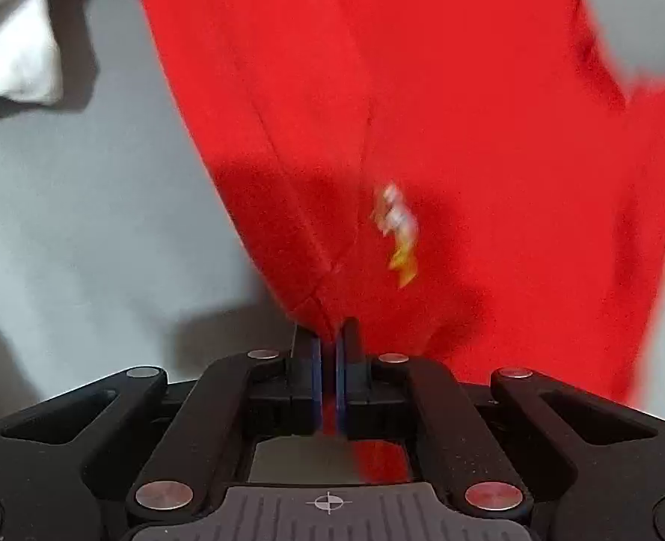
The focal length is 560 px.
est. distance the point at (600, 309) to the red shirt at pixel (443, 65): 24 cm
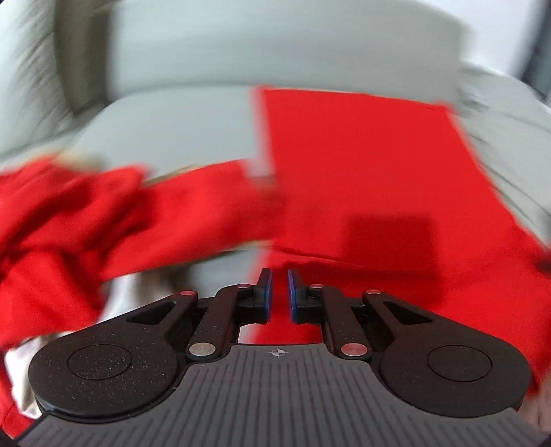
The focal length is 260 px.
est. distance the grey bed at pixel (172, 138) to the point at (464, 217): 41 cm
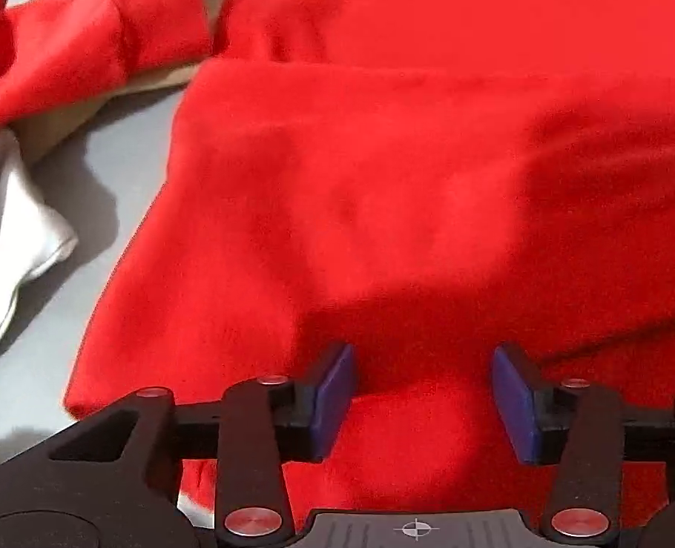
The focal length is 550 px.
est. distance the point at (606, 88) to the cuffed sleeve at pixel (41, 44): 24 cm
